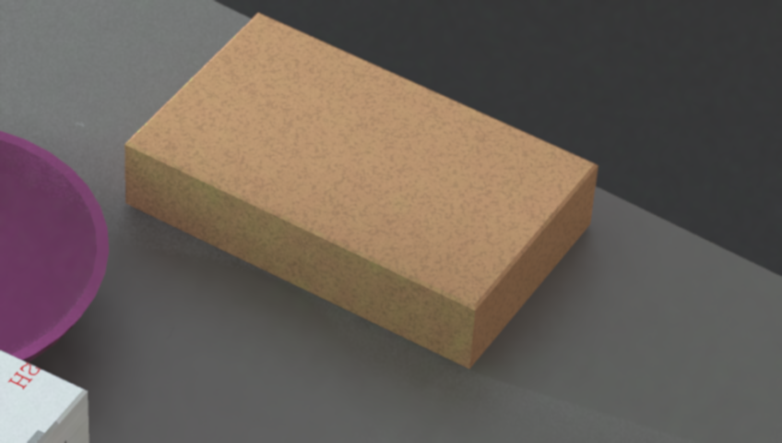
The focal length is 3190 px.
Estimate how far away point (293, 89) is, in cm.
84.0
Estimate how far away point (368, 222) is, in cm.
80.6
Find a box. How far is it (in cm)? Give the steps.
Location: (361, 187)
Edge pixels: (175, 94), (547, 274)
Apparent size = √((547 - 175)² + (274 - 94)²) = 413 px
Physical size ≈ 10.8 cm
Depth = focal length · physical size / apparent size = 3190 · 10.8 / 413 = 83.4 cm
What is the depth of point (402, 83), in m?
0.84
